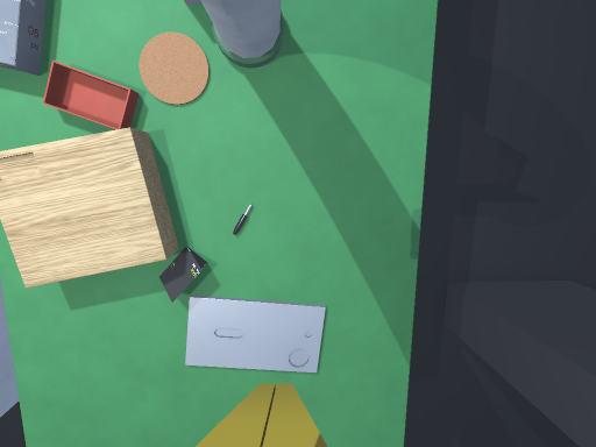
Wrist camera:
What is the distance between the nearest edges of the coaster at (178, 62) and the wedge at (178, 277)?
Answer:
8 inches.
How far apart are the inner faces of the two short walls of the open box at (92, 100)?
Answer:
3 inches.
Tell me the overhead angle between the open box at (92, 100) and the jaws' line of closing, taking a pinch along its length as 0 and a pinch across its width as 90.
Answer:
21°.
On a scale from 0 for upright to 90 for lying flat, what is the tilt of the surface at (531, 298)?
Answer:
0°.
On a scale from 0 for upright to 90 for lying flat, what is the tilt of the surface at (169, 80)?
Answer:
90°.
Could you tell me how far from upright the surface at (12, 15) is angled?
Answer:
89°.
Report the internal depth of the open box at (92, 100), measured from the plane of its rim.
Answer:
1 inch.
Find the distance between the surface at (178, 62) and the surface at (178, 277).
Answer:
11 inches.
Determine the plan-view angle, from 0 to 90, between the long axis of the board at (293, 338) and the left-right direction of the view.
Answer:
7°.
